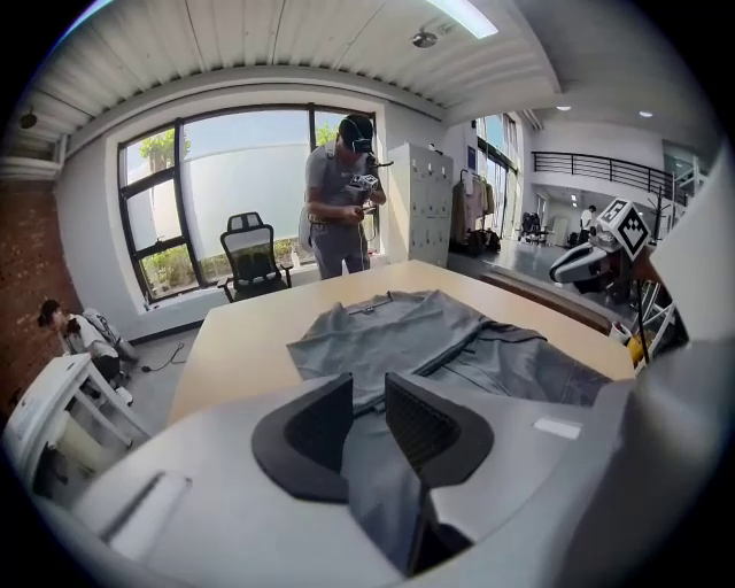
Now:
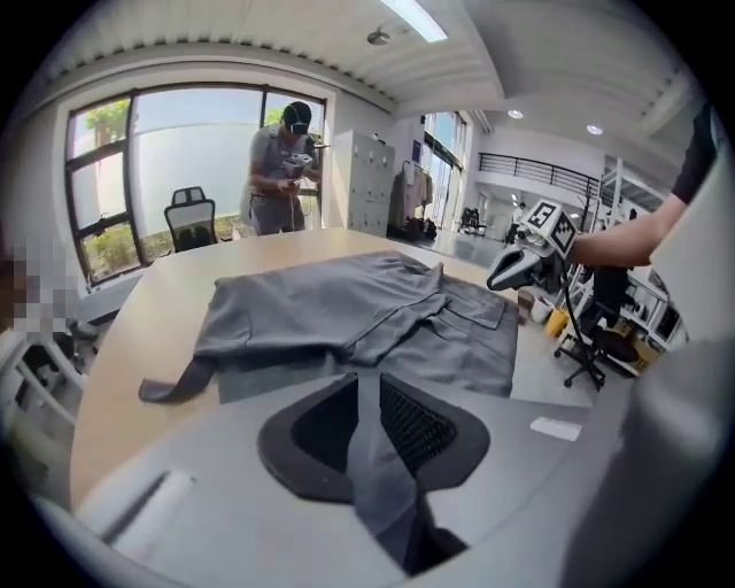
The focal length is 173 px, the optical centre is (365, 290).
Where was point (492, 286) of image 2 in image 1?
moved
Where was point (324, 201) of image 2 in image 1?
[382, 220]
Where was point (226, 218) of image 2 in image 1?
[284, 240]
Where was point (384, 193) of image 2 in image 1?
[445, 207]
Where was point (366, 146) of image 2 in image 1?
[424, 158]
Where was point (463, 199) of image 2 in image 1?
[521, 204]
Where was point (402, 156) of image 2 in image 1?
[459, 165]
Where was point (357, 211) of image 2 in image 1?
[419, 229]
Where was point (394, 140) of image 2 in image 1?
[449, 149]
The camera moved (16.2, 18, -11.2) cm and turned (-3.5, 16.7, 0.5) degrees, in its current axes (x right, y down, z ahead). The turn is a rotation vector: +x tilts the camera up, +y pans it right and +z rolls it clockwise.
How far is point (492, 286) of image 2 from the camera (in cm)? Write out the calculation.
Same point in image 1: it moved, so can't triangulate
Depth: about 27.6 cm
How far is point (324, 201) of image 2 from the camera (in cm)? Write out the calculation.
Same point in image 1: (382, 220)
Lens distortion: small
Without the rotation = (382, 220) rotated by (3.5, -16.7, -0.5) degrees = (330, 206)
Shift in x = 330 - 324 = 6 px, too small to triangulate
Depth: about 250.3 cm
